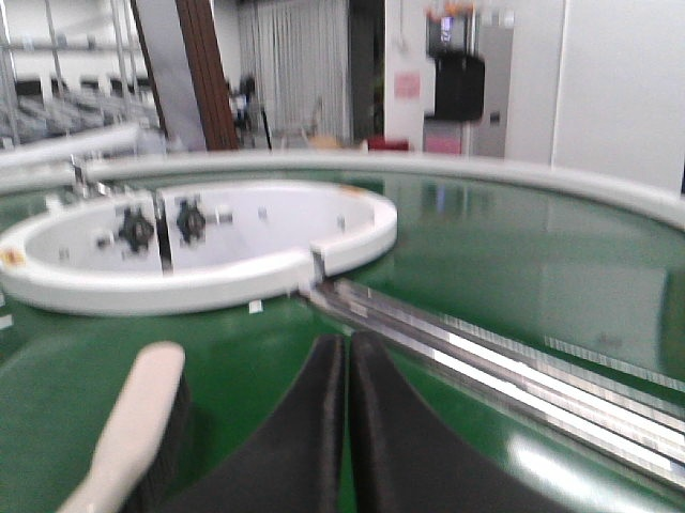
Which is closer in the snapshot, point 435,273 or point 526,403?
point 526,403

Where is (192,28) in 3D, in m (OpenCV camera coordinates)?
(-0.545, -0.759, 1.934)

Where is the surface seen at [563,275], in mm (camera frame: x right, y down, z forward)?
(302, 52, 729)

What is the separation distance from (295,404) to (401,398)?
0.061 feet

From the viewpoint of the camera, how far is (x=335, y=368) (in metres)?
0.105

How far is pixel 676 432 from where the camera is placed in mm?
407

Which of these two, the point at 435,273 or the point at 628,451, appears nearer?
the point at 628,451

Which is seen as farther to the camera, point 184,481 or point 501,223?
point 501,223

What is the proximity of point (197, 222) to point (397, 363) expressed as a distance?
2.376ft

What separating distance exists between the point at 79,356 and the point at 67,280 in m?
0.134

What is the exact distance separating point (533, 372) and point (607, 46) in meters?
3.229

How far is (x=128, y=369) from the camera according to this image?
51.0 cm

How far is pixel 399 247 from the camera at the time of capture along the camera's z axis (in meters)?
0.870

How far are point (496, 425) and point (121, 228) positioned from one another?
838mm

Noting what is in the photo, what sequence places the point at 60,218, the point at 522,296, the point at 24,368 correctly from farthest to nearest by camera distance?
the point at 60,218, the point at 522,296, the point at 24,368

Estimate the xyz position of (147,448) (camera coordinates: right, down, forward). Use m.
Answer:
(-0.117, 0.127, 0.320)

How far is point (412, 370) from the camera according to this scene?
1.645 ft

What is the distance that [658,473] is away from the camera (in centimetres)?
36.1

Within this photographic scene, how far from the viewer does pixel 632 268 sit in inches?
29.44

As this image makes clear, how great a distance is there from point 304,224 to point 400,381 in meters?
1.049

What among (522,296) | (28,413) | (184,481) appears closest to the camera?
(184,481)

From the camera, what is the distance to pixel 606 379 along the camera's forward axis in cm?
48.1

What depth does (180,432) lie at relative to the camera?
0.396m
